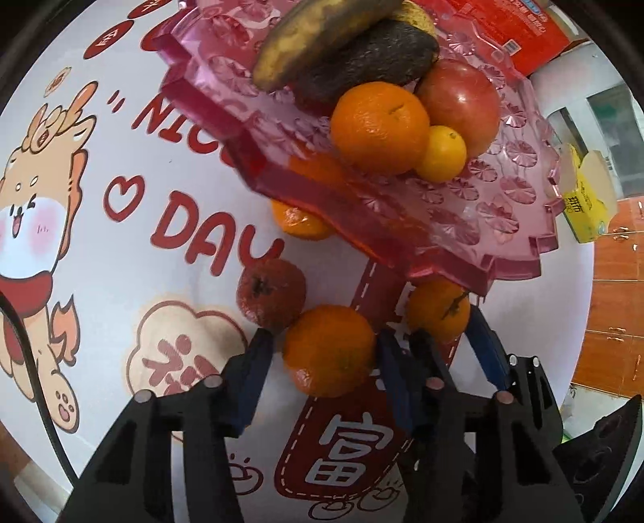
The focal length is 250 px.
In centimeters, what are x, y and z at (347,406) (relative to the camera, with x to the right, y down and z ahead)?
(1.7, 8.2, 13.7)

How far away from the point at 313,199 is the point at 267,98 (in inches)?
2.77

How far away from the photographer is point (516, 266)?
0.085 metres

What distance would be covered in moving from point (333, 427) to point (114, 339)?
145mm

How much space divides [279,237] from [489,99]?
0.150 m

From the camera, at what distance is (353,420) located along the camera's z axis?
13.9 cm

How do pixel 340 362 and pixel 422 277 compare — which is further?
pixel 340 362

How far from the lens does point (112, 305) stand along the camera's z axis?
0.103 metres

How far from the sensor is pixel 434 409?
0.065 meters

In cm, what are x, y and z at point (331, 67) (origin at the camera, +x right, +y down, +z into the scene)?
(0.5, -9.5, 8.5)

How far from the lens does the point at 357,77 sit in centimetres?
8.9

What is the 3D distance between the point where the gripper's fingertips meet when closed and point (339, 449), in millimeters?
85

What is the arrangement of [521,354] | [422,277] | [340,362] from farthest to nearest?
[521,354] → [340,362] → [422,277]

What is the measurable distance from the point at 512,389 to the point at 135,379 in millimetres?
227

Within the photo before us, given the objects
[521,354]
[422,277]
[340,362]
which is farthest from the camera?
[521,354]

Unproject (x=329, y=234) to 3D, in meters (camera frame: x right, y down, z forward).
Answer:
(0.004, -0.018, 0.114)

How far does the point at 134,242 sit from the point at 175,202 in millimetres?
33

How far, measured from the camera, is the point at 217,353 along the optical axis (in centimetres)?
11.9

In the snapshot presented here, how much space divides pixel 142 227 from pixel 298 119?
0.100 meters

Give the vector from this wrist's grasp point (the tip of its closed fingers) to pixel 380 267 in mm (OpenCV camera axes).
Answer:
(36, -38, 12)

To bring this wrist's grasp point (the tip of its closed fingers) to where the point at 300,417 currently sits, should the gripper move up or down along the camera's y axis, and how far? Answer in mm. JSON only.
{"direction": "down", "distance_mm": 51}

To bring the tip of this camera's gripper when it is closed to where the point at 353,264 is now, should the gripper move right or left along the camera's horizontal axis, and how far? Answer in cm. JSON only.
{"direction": "right", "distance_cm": 1.9}

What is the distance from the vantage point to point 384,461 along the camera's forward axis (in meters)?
0.146

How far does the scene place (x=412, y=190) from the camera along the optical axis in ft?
0.390

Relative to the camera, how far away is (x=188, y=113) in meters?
0.052

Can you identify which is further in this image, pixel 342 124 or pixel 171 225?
pixel 171 225
